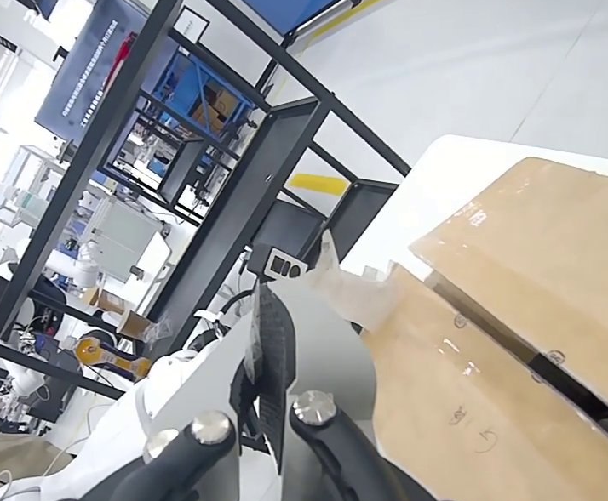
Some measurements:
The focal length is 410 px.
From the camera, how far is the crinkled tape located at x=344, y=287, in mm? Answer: The crinkled tape located at x=344, y=287 sits about 360 mm away.
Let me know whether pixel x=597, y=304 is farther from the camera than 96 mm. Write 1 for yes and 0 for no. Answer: 1
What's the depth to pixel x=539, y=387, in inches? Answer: 9.6 in.
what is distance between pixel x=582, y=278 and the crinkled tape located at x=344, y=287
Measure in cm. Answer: Roughly 17.2 cm.
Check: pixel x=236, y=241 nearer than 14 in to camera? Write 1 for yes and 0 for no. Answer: 0
